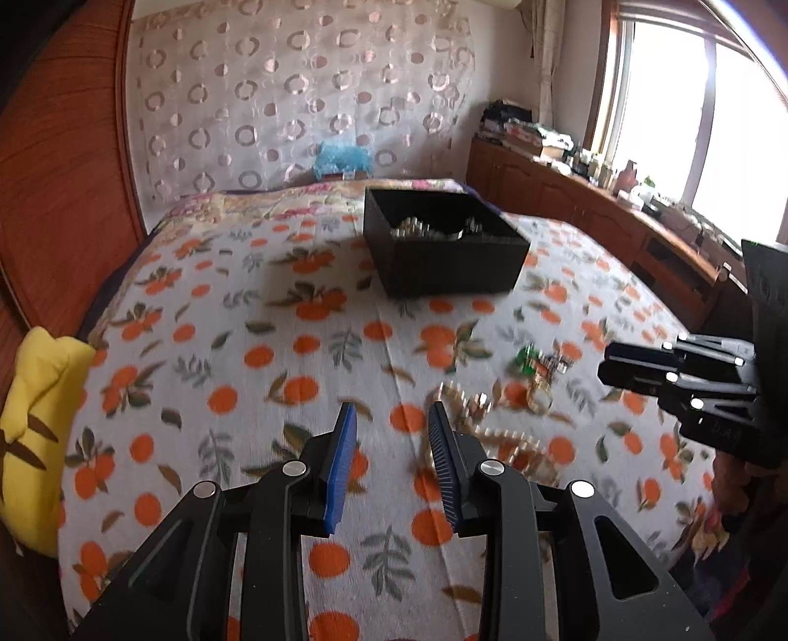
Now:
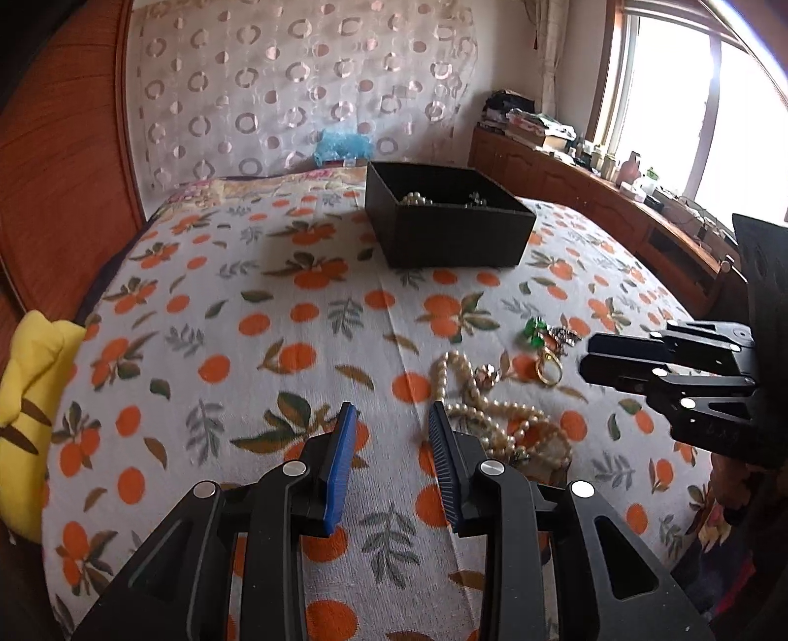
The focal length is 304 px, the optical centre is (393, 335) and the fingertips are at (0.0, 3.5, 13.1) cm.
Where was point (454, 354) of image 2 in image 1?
[448, 385]
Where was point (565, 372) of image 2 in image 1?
[555, 399]
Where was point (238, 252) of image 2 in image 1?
[240, 281]
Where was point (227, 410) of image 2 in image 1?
[236, 440]
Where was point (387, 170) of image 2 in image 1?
[384, 197]
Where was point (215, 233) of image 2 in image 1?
[217, 259]
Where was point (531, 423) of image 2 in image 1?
[520, 450]
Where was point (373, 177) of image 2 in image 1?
[370, 206]
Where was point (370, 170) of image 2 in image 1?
[367, 197]
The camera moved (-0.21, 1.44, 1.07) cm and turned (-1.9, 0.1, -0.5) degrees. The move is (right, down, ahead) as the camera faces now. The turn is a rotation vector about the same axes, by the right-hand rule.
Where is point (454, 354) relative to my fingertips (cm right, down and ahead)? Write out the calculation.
In image 1: (448, 385)
Lens distortion: small
Corrected for the turn = (448, 385) rotated by (1.9, -0.1, 0.5) degrees = (447, 375)
Disparity in y = 375 - 354 = 21 px
Pixels from centre = 375 - 335 = 40 px
Depth = (focal length * move down - pixels from centre * move ahead) / disparity = (304 * 1.44 - 40 * 1.07) / 21 = (437.76 - 42.8) / 21 = 394.96 / 21 = 18.8 cm
Right of the camera = (x - centre x) * depth / focal length = (454 - 393) * 18.8 / 304 = 3.8 cm
Down from the camera = (y - centre y) * depth / focal length = (354 - 335) * 18.8 / 304 = 1.2 cm
From the fingertips = (right, down, depth) - fingertips = (3.8, 1.2, 18.8) - (0.0, 3.5, 13.1) = (3.8, -2.3, 5.7) cm
Is that point where the fingertips would close? no
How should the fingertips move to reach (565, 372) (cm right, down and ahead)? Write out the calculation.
In image 1: (555, 399)
Lens distortion: too large to triangulate
Depth by eye ≈ 18.3 cm
Right of the camera ≈ 11.8 cm
Down from the camera ≈ 2.5 cm
From the fingertips = (right, down, depth) - fingertips = (11.8, 2.5, 18.3) - (0.0, 3.5, 13.1) = (11.8, -1.0, 5.2) cm
Is that point where the fingertips would close? no
